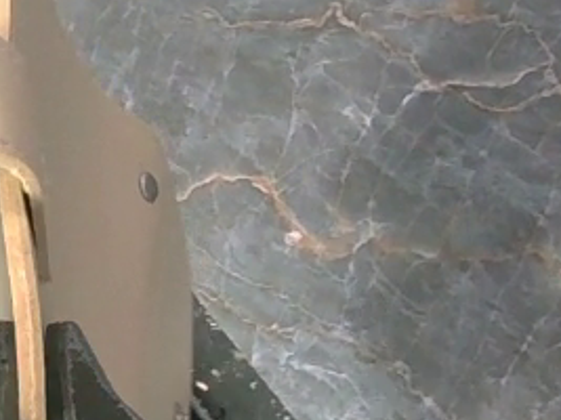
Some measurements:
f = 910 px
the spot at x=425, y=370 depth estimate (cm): 29.6
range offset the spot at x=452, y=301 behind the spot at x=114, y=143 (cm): 14.6
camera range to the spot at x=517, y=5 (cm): 30.7
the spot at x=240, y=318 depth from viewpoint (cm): 33.4
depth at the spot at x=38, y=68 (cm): 12.8
